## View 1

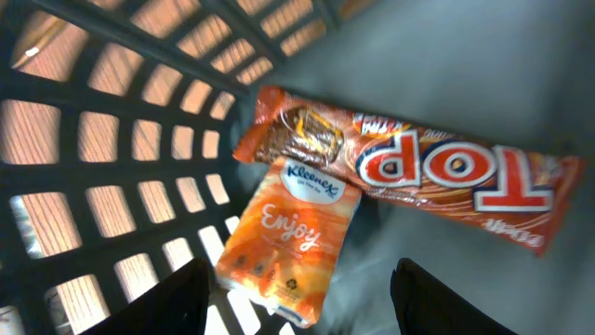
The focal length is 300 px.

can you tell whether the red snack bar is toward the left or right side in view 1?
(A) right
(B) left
A

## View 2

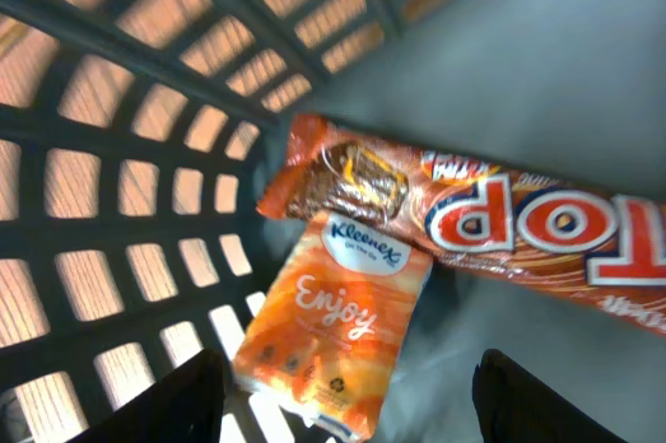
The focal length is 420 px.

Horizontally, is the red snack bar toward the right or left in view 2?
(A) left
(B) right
B

